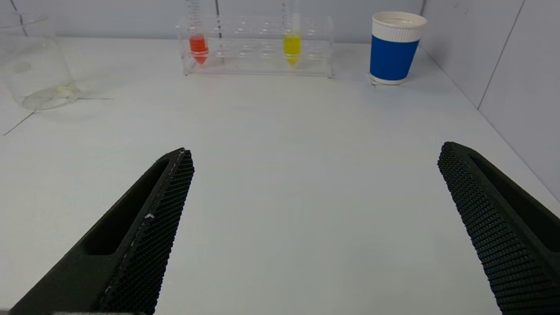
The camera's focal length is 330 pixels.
The distance from the camera to point <142, 56> is 60.0 cm.
Measured in 3D, the distance from point <379, 267> to point <142, 56> is 54.9 cm.
In this image, the depth of point <197, 0> is roughly 64.3 cm.
